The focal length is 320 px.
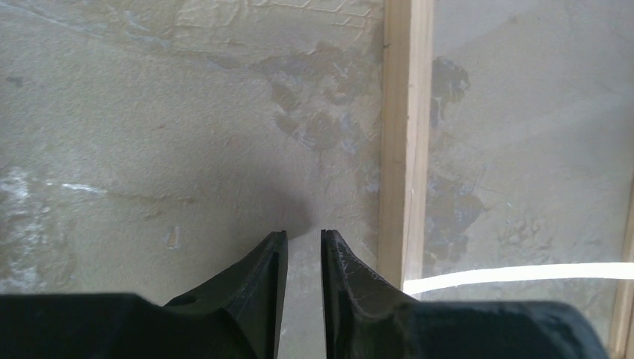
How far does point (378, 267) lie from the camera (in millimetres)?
184

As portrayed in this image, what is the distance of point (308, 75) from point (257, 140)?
0.038 m

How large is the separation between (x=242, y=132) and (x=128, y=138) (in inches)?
1.70

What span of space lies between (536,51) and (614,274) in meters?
0.267

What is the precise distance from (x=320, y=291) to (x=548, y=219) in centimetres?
20.8

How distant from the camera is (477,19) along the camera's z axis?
192 millimetres

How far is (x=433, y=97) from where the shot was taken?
7.27 inches

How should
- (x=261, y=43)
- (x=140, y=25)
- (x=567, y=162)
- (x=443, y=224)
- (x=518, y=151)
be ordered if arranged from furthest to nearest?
1. (x=567, y=162)
2. (x=518, y=151)
3. (x=443, y=224)
4. (x=261, y=43)
5. (x=140, y=25)

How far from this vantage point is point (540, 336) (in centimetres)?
3.1

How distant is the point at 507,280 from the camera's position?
0.245m

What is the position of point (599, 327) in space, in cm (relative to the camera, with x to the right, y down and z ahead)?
(29.0, 15.2, 33.2)

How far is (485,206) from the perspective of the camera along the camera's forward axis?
0.721 ft

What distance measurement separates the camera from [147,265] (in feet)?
0.424

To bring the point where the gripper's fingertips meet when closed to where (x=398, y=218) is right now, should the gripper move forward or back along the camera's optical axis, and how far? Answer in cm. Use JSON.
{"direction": "forward", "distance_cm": 2.7}

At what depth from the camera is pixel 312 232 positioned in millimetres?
161

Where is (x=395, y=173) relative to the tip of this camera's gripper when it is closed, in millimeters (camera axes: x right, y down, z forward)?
(47, -30, 25)

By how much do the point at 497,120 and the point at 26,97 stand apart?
241 mm

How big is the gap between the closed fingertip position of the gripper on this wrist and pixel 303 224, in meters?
0.011

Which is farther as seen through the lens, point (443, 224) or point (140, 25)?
point (443, 224)

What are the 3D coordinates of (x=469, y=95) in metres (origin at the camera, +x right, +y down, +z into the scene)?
(0.091, -0.054, 0.197)

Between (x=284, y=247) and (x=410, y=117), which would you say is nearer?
(x=284, y=247)

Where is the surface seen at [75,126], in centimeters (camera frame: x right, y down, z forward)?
(-8.7, -2.0, 11.2)

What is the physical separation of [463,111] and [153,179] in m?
0.175

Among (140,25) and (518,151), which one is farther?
(518,151)

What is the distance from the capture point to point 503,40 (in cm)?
20.5

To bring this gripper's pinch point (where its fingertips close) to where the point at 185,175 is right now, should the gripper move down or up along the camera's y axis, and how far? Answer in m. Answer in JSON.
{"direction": "up", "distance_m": 0.028}

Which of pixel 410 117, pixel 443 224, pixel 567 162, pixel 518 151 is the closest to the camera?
pixel 410 117
